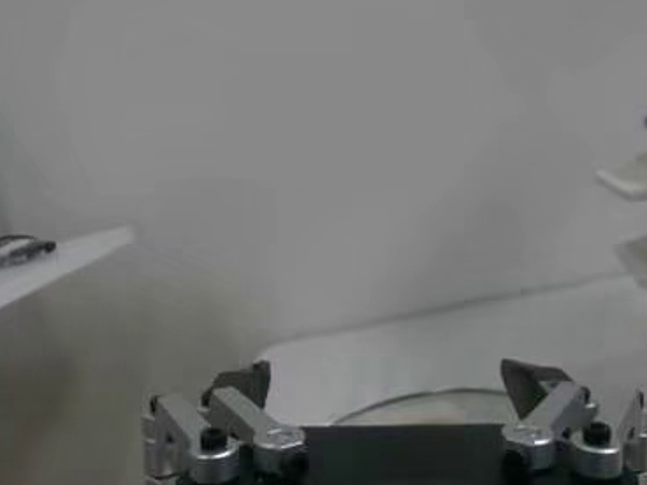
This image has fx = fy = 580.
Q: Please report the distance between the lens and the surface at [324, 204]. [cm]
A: 74.5
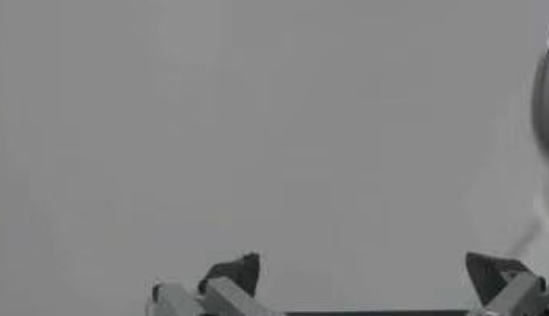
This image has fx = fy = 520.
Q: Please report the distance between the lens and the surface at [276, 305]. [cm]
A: 69.9
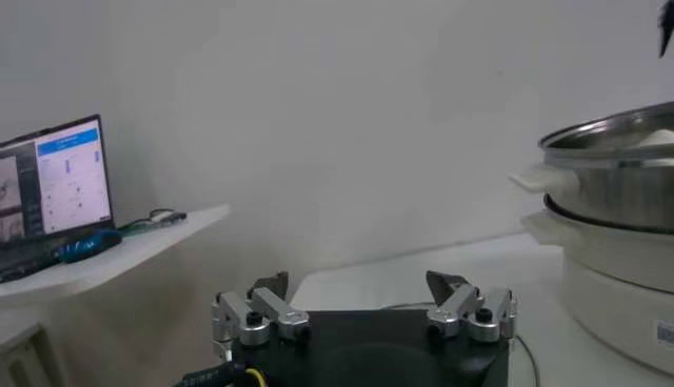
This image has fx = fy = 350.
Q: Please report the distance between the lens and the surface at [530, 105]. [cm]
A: 66.6
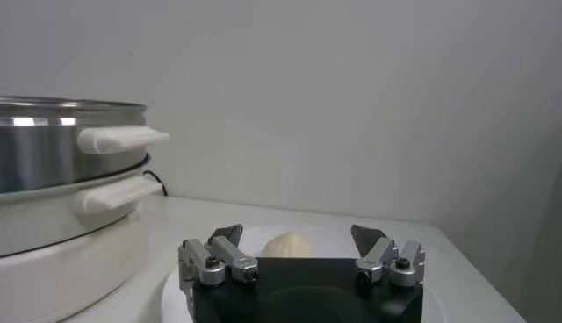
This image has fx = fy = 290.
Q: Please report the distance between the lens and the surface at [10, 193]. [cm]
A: 23.3
